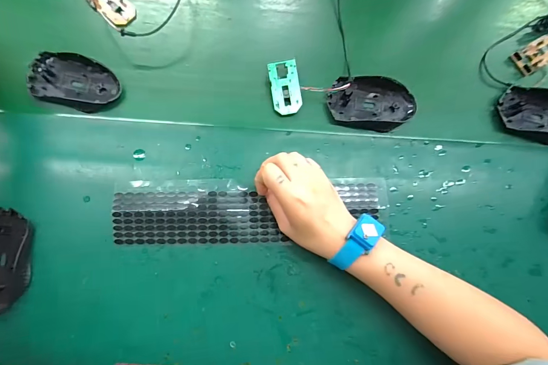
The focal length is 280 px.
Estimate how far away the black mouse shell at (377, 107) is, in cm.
36.9
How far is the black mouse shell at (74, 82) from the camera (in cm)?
35.9
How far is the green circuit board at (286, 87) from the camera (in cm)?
36.8
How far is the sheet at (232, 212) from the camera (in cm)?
34.6
